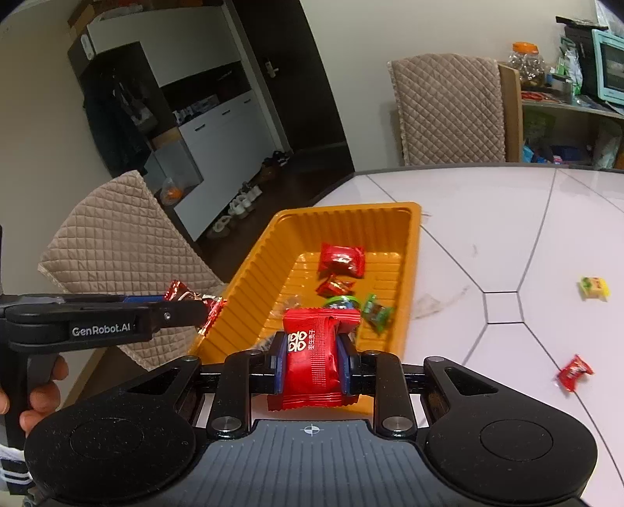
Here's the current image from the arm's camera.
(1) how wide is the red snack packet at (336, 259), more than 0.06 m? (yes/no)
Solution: no
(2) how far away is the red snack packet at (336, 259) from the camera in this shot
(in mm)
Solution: 384
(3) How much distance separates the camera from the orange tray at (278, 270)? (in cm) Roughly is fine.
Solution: 41
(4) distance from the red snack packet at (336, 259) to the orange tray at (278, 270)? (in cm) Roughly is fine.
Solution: 9
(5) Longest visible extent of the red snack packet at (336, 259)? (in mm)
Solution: 61
